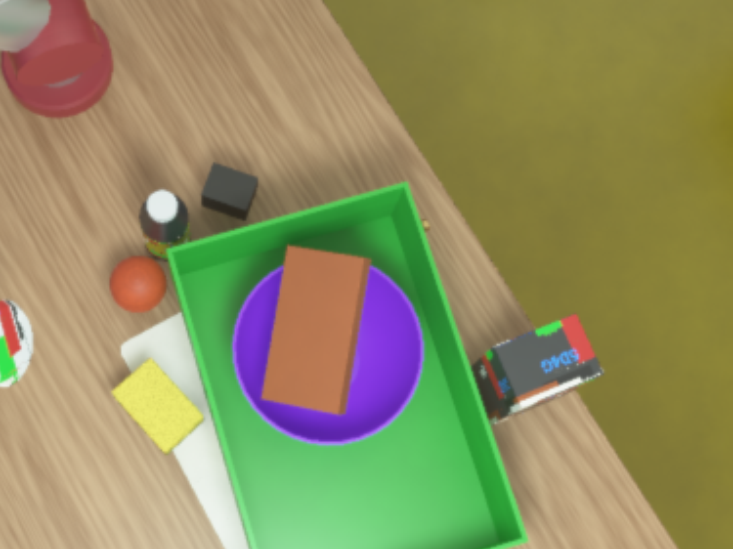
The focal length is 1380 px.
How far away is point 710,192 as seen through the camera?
2408 millimetres

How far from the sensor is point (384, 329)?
149.7 cm

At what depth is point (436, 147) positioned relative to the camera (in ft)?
7.794

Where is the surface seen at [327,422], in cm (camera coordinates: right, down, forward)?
(-4.2, 15.7, 147.2)

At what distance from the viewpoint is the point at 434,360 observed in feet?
4.987

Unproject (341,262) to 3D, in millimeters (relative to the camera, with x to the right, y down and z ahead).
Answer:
(-26, -12, 1401)

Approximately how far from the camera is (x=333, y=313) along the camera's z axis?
1.400 m

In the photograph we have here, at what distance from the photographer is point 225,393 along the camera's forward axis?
1489mm

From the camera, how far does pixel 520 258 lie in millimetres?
2348

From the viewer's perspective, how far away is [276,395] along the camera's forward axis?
1.412 metres

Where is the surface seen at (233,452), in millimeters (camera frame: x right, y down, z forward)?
(-142, 189, 1476)

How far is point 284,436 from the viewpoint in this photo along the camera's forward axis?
1.486 meters
